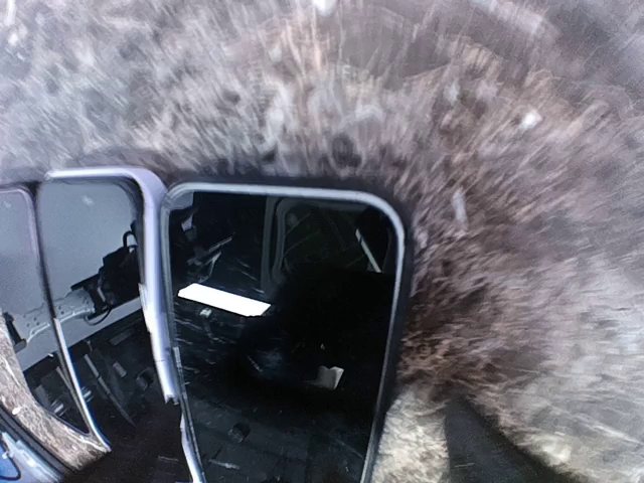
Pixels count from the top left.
the spot at pixel (150, 54) depth estimate: 101 mm
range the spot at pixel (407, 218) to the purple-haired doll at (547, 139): No purple-haired doll visible
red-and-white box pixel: Red-and-white box not visible
range to the spot at pixel (38, 277): 128 mm
